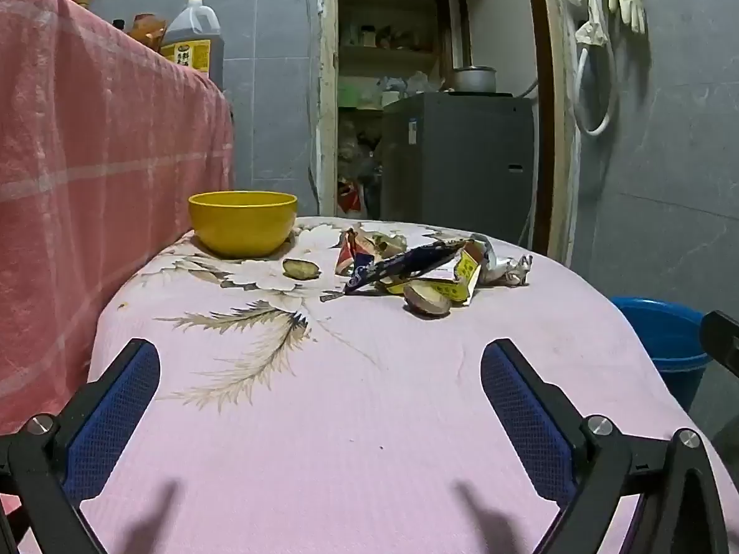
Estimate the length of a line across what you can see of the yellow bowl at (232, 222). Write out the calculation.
Real size ~ 11.9 cm
Edge pixels: (192, 224), (293, 224)
Size in pixels = 293 - 192 = 101 px
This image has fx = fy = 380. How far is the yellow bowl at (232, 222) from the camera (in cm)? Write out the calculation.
Distance = focal length * real size / size in pixels = 380 * 11.9 / 101 = 44.8 cm
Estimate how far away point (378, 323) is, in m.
0.252
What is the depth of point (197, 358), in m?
0.209
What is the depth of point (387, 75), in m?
2.127
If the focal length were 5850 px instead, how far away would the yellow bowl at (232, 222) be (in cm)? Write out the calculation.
Distance = focal length * real size / size in pixels = 5850 * 11.9 / 101 = 689.3 cm
